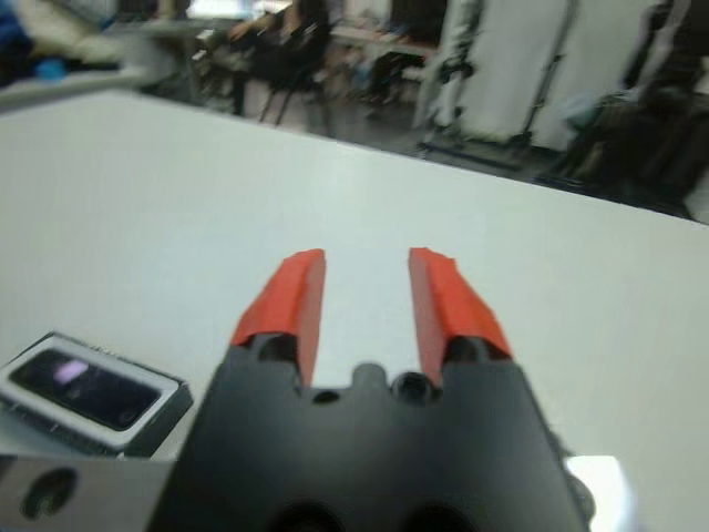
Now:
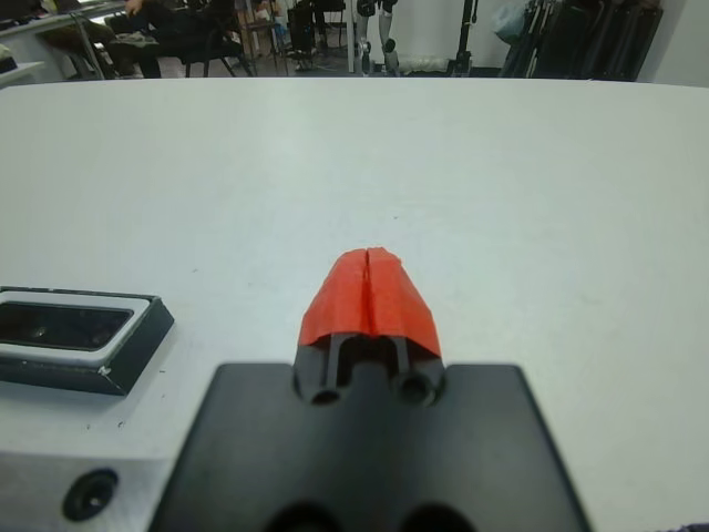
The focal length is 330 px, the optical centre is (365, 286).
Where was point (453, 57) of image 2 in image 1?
[516, 132]
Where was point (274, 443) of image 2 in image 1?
on the gripper
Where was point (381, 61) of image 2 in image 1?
[445, 124]
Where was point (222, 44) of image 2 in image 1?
[305, 83]
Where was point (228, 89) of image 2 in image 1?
[299, 146]
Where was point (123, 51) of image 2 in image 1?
[216, 68]
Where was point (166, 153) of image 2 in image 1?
[229, 206]
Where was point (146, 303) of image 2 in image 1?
[175, 386]
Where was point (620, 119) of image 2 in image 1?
[666, 264]
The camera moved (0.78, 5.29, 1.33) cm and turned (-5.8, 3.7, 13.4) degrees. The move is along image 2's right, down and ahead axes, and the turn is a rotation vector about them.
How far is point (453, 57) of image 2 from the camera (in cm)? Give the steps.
Same point in image 1: (516, 132)
Lens distortion: small
Corrected for the turn = (516, 132) rotated by (5.8, -3.7, -13.4) degrees = (455, 64)
Shift in y = 64 − 57 = 7 px, too small to triangulate
Estimated depth ≈ 270.1 cm
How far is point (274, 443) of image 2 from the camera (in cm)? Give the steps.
Same point in image 1: it moves with the camera, so can't triangulate
Estimated depth ≈ 4.9 cm
